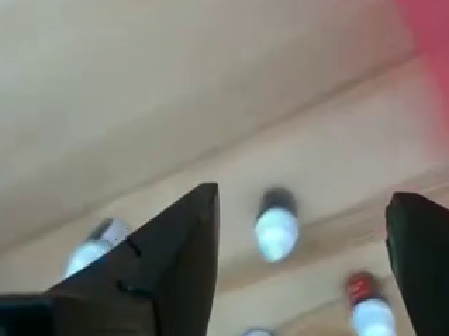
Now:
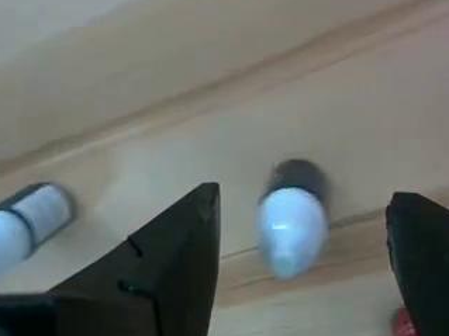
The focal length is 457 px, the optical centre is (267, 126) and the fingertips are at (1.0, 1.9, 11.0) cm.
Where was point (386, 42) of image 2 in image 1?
[324, 114]
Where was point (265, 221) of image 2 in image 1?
[260, 231]
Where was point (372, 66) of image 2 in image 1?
[317, 129]
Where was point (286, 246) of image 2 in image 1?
[274, 245]
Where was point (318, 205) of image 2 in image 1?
[293, 217]
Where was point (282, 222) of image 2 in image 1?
[270, 230]
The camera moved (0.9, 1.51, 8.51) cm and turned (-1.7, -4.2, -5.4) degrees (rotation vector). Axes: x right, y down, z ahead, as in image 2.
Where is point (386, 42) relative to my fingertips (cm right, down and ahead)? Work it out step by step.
Match in image 1: (324, 114)
Lens distortion: small
Corrected for the turn = (324, 114) rotated by (1.7, 4.2, 5.4) degrees = (360, 107)
Disparity in y = 107 - 42 = 65 px
Pixels from centre = 107 - 126 = -19 px
Depth = (focal length * move down - pixels from centre * move ahead) / disparity = (457 * 1.51 - (-19) * 8.51) / 65 = (690.07 - (-161.69)) / 65 = 851.76 / 65 = 13.1 cm
Right of the camera = (x - centre x) * depth / focal length = (386 - 267) * 13.1 / 457 = 3.4 cm
Down from the camera = (y - centre y) * depth / focal length = (42 - 126) * 13.1 / 457 = -2.4 cm
Offset = (right, down, depth) - fingertips = (3.4, -2.4, 13.1) - (1.0, 1.9, 11.0) = (2.4, -4.3, 2.1) cm
Is that point where the fingertips would close? no
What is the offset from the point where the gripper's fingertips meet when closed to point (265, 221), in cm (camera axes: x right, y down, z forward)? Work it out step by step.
Match in image 1: (260, 231)
Lens distortion: small, but the point shifts too little to triangulate reliably
Depth by eye: about 11.7 cm
Right of the camera = (x - centre x) * depth / focal length = (265 - 267) * 11.7 / 457 = -0.1 cm
Down from the camera = (y - centre y) * depth / focal length = (221 - 126) * 11.7 / 457 = 2.4 cm
Offset = (right, down, depth) - fingertips = (-0.1, 2.4, 11.7) - (1.0, 1.9, 11.0) = (-1.1, 0.5, 0.7) cm
Is that point where the fingertips would close? maybe
